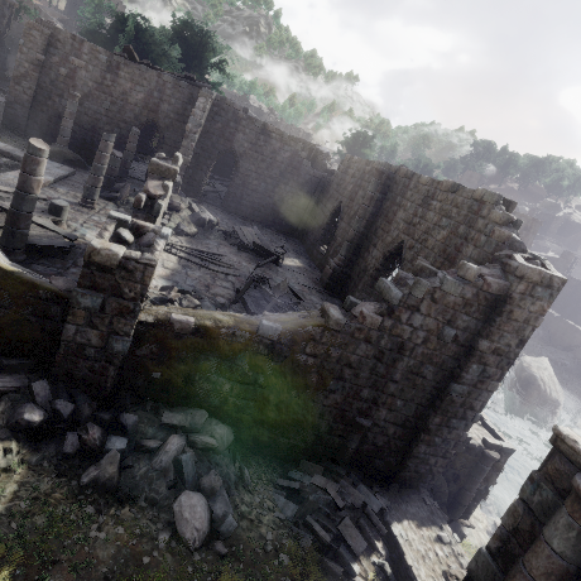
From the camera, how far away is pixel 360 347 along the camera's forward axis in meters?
10.7

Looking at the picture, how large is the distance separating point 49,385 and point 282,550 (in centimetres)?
610

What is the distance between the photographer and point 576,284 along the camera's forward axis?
48797mm

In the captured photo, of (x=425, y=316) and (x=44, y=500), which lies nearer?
(x=44, y=500)

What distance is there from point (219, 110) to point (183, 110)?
2246 millimetres

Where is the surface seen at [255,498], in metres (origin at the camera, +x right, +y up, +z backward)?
(-0.81, -4.81, -9.97)

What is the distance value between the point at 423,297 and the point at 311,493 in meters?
5.68

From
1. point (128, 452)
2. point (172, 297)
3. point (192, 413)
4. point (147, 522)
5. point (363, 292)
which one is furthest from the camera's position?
point (363, 292)

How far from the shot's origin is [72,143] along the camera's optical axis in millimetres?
24657

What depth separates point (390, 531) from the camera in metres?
10.7

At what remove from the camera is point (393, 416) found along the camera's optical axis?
11780 millimetres

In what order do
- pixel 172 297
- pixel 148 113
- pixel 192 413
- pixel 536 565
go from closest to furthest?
pixel 536 565 < pixel 192 413 < pixel 172 297 < pixel 148 113

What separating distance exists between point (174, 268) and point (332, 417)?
7.88 metres

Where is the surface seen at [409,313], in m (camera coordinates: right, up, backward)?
(3.07, -0.55, -10.48)

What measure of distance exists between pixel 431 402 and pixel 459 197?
22.5 ft

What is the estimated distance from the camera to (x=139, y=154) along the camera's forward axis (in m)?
33.8

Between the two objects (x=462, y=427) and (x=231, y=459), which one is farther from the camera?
(x=462, y=427)

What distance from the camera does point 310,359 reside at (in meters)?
10.5

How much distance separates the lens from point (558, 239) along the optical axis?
7654 centimetres

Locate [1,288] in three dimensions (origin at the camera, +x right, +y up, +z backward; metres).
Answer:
(-5.98, 0.07, -8.40)

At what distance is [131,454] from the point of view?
879 centimetres

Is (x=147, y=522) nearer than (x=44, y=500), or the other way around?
(x=44, y=500)

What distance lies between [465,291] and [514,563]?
5.60 metres
